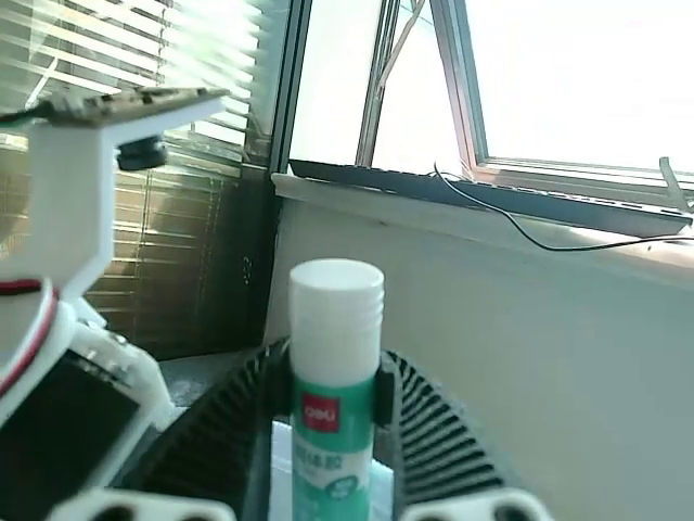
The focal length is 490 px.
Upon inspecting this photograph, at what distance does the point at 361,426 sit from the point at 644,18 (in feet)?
2.035

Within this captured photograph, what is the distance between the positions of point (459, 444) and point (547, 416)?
374 mm

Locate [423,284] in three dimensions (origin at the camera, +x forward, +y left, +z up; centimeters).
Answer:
(51.5, -6.6, -2.6)

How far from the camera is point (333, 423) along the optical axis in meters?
0.113

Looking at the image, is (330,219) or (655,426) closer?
(655,426)

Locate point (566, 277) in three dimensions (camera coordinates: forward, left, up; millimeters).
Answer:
(414, -173, -14)

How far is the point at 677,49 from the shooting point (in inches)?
21.24

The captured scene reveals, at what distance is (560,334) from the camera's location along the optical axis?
420 millimetres

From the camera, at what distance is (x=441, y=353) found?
495mm

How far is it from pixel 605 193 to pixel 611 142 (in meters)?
0.065

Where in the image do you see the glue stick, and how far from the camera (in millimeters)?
(334, 327), 107 millimeters

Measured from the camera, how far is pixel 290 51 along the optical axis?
614 mm

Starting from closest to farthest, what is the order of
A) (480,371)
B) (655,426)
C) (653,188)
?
1. (655,426)
2. (480,371)
3. (653,188)

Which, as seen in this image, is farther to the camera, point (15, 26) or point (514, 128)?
point (514, 128)

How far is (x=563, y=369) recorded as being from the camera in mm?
416

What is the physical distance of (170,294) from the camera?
61.5 cm

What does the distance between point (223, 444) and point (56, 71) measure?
1.764ft

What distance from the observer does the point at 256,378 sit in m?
0.108
